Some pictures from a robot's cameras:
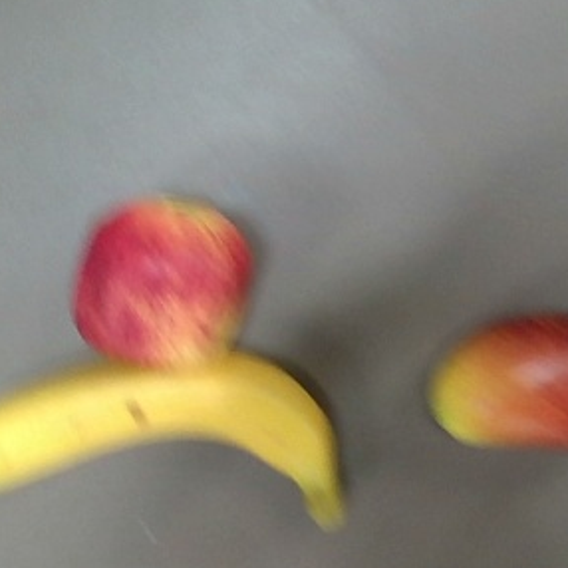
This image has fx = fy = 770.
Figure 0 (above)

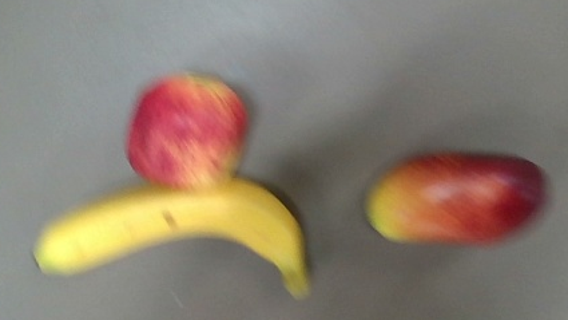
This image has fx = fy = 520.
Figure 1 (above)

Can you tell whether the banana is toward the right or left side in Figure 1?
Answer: Left
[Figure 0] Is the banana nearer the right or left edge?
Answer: Left
